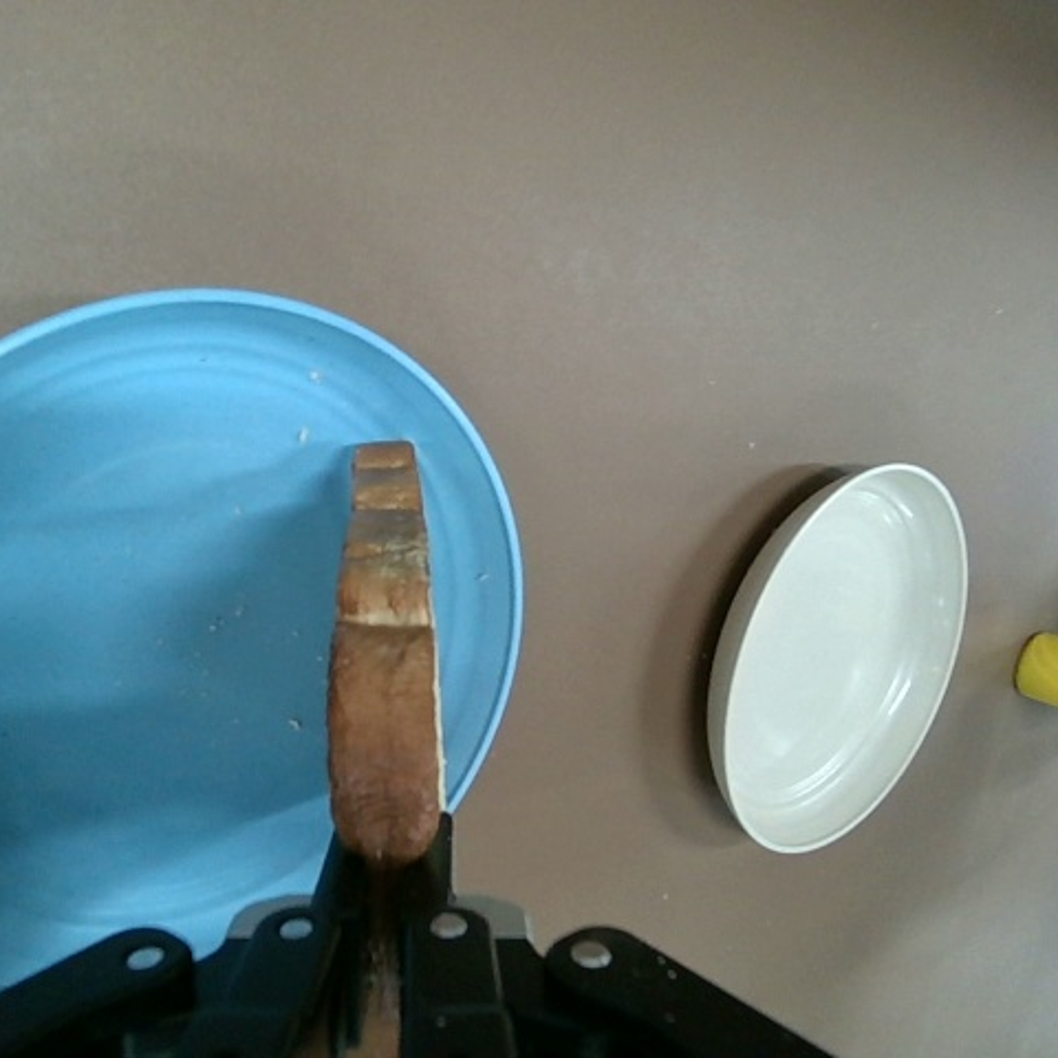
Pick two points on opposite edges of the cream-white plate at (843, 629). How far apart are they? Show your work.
Real size ≈ 20.0 cm
Opposite edges: (771, 847), (899, 464)
Size in the image = √((899 - 771)² + (847 - 464)²) = 404 px
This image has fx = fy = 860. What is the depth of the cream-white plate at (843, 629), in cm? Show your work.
Depth = focal length × real size / size in the image = 860 × 20.0 / 404 = 42.6 cm
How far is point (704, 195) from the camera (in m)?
0.327
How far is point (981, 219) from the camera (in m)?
0.441
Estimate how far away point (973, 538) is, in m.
0.518
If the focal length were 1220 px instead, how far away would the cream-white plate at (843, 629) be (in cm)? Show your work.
Depth = focal length × real size / size in the image = 1220 × 20.0 / 404 = 60.4 cm
